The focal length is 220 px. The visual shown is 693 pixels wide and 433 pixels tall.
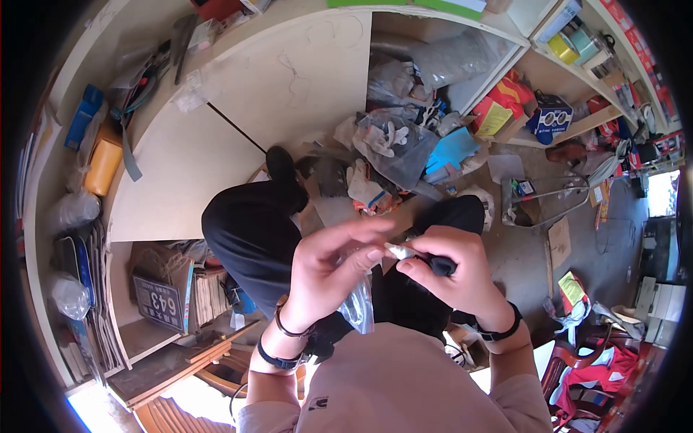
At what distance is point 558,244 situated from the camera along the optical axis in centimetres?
109.1

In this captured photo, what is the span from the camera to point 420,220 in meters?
0.829

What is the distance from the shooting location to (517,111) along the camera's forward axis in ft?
2.092

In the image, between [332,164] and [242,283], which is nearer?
[242,283]

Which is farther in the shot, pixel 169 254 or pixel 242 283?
pixel 169 254

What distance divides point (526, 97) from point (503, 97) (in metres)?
0.137

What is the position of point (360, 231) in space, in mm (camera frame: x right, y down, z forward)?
(4, 13, 195)

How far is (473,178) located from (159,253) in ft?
4.929

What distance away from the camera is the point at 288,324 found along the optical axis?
22.1cm

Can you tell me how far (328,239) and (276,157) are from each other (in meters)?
0.666

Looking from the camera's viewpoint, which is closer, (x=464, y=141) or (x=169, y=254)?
(x=169, y=254)

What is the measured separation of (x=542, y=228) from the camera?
102.4 centimetres

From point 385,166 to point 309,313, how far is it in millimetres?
603

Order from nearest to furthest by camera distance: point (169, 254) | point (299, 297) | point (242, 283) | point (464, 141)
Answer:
point (299, 297) < point (242, 283) < point (169, 254) < point (464, 141)

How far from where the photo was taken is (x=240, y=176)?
2.570 feet

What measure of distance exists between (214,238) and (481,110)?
3.605 feet

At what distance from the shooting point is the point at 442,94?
2.978 ft

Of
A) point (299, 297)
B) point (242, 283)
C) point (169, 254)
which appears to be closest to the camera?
point (299, 297)

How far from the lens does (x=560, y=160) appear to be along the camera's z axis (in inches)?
43.76

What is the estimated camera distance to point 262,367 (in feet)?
0.877

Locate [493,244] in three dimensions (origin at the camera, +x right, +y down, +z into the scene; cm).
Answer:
(80.0, 15.8, 110.4)

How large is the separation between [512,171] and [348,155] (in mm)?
1008

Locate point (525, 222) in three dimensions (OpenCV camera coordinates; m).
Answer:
(1.011, 0.032, 1.046)
